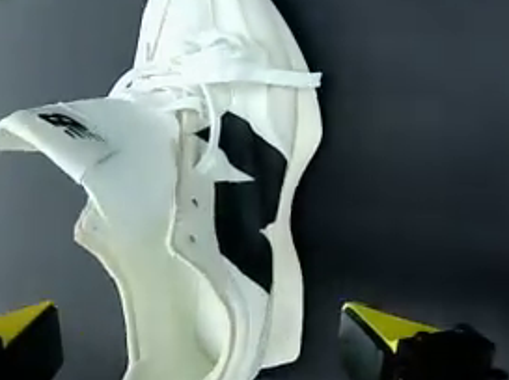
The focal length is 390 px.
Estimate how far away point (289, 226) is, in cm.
25.2
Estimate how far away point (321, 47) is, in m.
0.23
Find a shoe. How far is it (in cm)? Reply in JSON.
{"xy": [209, 271], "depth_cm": 17.7}
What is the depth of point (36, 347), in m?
0.09
